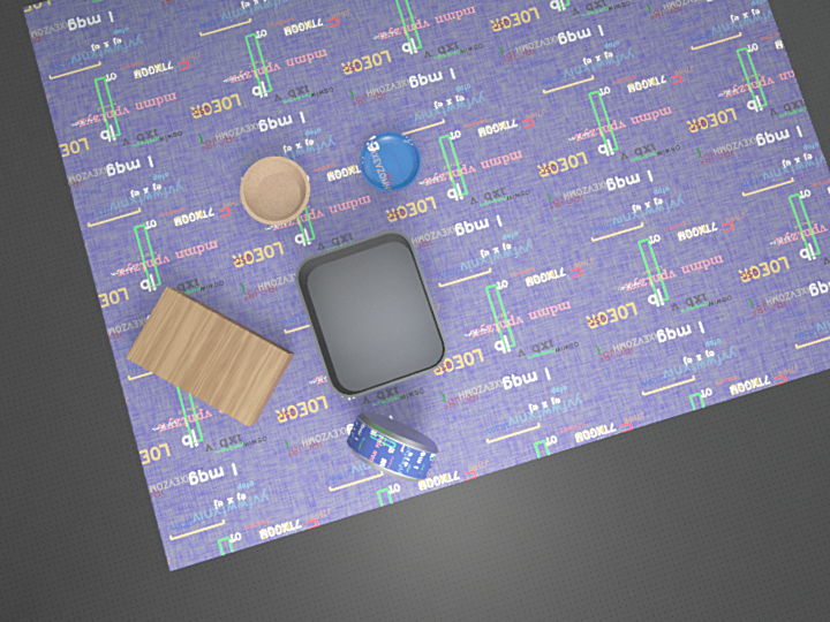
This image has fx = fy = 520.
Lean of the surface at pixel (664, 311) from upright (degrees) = 90
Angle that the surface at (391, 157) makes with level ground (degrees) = 0
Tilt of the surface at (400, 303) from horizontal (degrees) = 0
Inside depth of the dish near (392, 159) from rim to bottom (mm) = 8
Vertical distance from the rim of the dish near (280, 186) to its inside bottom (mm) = 14
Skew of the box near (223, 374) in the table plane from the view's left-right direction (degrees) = 29
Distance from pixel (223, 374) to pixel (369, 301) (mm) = 165
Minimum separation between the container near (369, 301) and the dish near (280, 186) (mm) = 50
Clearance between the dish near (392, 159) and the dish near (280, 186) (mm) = 56
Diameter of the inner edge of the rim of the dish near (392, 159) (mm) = 61
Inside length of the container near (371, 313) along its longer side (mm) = 139
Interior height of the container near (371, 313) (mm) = 44
